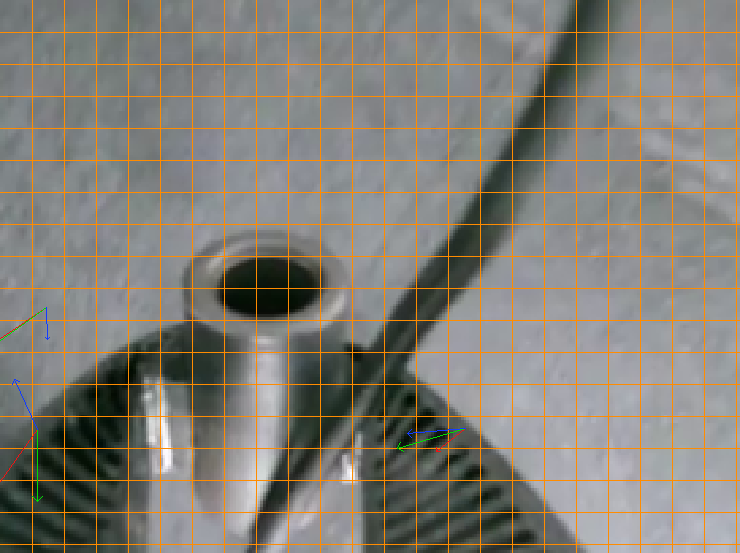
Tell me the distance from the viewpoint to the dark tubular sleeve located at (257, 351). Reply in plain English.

Roughly 4 inches.

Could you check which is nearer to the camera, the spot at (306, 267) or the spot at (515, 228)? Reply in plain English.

Going with the spot at (306, 267).

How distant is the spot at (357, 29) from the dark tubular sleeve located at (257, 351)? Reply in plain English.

Estimated: 6 inches.

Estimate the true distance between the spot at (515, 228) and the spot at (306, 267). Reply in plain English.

Somewhere around 6 inches.

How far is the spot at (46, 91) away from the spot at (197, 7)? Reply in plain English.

It's about 2 inches.

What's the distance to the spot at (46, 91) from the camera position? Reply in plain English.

9 inches.

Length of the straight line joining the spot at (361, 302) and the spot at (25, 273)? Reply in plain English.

Somewhere around 4 inches.

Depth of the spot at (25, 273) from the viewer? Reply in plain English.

It's roughly 9 inches from the lens.

